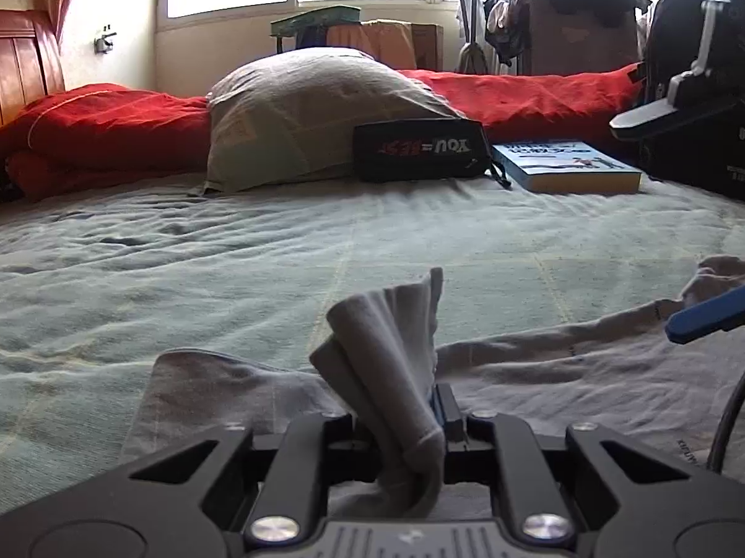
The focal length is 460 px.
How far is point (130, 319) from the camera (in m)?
0.28
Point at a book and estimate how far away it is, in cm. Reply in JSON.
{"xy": [568, 167], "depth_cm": 64.0}
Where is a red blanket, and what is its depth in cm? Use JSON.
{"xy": [90, 137], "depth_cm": 70.4}
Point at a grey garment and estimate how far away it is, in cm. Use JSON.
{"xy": [379, 354], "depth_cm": 9.8}
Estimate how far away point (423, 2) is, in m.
2.18
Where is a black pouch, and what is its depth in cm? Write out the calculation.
Pixel: (407, 148)
Edge pixels: (353, 147), (491, 153)
Size in the image = sqrt((491 - 353)^2 + (153 - 147)^2) = 138 px
Actual size ≈ 20.9 cm
Depth = focal length * actual size / size in the image = 460 * 20.9 / 138 = 69.7 cm
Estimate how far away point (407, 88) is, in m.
0.74
